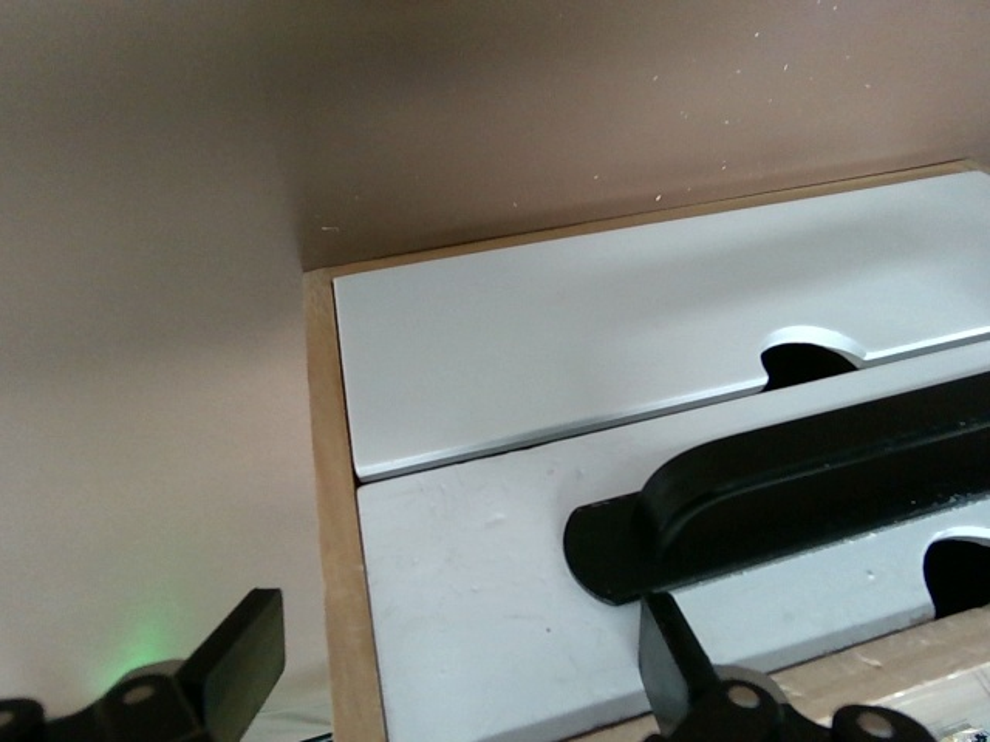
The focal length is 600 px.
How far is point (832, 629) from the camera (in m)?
0.155
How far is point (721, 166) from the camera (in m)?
0.276
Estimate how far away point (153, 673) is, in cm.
11.3
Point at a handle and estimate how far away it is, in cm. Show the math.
Location: (774, 503)
Edge pixels: (766, 427), (802, 550)
Size in the image = sqrt((802 - 766)^2 + (550 - 427)^2) = 128 px
True size: about 3.5 cm
Distance = focal length * true size / size in the image = 600 * 3.5 / 128 = 16.4 cm
